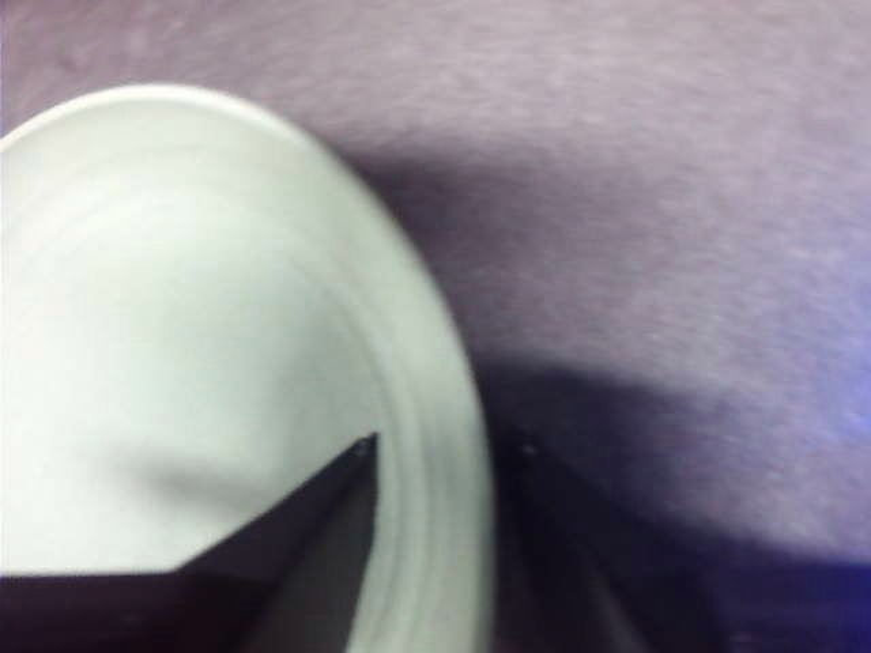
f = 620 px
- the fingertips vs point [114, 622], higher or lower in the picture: higher
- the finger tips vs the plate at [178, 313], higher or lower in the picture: lower
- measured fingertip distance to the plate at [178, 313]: 80 millimetres
